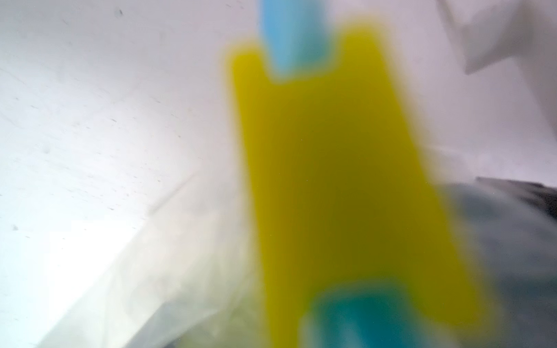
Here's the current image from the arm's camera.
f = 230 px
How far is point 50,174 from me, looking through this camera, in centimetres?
11.0 cm
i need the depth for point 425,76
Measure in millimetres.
136 mm
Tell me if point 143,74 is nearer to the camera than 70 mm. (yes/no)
No
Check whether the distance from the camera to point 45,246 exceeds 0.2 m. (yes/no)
No
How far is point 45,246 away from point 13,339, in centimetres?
6.3 cm
